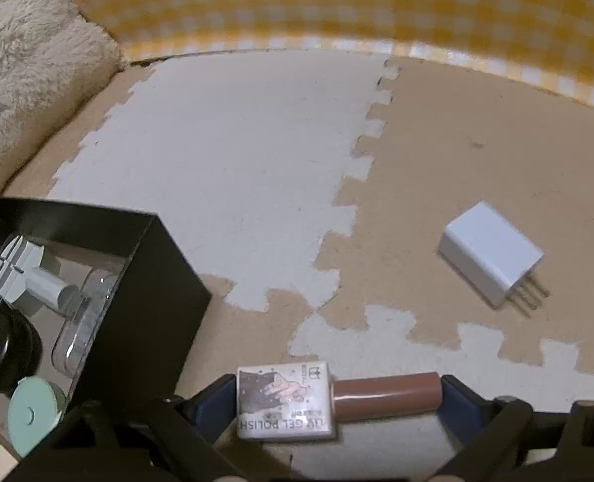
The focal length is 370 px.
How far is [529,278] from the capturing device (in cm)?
17.3

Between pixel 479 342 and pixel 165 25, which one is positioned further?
pixel 165 25

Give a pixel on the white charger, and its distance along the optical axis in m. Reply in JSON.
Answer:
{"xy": [492, 253], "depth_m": 0.162}

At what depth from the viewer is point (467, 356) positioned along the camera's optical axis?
0.16m

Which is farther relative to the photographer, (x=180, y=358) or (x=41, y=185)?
(x=41, y=185)

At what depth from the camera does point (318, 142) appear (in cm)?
26.3

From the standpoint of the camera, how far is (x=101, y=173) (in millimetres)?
289

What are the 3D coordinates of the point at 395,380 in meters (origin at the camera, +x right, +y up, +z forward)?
(0.035, -0.050, 0.123)

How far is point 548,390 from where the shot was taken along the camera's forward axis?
13.7cm

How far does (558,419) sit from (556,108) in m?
0.32

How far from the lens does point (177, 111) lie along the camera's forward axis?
32.5 centimetres

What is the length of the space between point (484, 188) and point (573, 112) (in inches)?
7.00

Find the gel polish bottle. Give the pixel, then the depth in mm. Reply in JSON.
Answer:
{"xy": [327, 404], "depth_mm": 121}

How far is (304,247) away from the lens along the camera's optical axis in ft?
0.68

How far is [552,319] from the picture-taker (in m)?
0.16

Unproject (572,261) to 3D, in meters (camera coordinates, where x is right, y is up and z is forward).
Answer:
(0.165, -0.008, 0.176)

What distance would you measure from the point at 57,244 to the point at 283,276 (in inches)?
6.20

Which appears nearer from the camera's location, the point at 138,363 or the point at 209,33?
the point at 138,363

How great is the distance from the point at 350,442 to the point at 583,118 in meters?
0.35
